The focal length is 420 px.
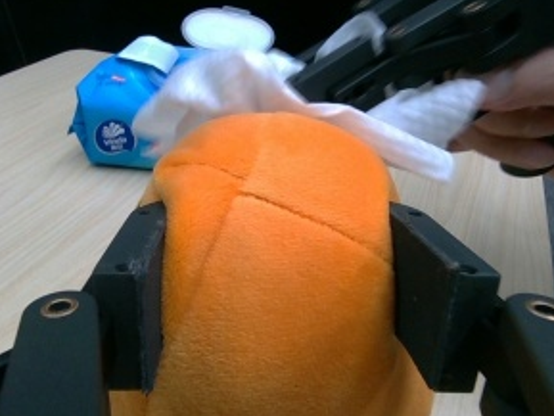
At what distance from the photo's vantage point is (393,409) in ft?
0.302

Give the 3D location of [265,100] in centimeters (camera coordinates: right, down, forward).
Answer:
(-0.4, -3.3, 12.9)

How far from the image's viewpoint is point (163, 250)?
0.085 meters

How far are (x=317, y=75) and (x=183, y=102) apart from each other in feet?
0.142

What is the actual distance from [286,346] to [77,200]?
0.270 metres

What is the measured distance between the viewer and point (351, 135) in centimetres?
10.5

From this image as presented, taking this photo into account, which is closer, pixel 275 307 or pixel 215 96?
pixel 275 307

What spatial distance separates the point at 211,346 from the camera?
0.079 m

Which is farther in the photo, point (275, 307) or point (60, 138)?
point (60, 138)

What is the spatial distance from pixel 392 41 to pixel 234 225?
8.7 centimetres

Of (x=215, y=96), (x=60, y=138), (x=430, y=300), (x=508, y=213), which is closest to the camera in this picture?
(x=430, y=300)

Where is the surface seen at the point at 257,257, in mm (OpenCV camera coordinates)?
(-4, 10, 83)

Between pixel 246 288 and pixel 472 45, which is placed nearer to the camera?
pixel 246 288

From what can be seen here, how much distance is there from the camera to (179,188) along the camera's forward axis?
9.1 centimetres

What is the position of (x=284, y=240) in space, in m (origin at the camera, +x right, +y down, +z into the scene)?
(0.001, 0.007, 0.085)

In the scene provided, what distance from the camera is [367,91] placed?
0.138 metres

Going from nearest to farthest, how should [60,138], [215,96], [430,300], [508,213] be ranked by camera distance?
1. [430,300]
2. [215,96]
3. [508,213]
4. [60,138]

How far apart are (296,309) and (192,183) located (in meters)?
0.035

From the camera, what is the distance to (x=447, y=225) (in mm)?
299

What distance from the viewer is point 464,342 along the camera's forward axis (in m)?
0.074

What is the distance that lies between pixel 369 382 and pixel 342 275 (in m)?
0.023

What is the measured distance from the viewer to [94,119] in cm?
30.9
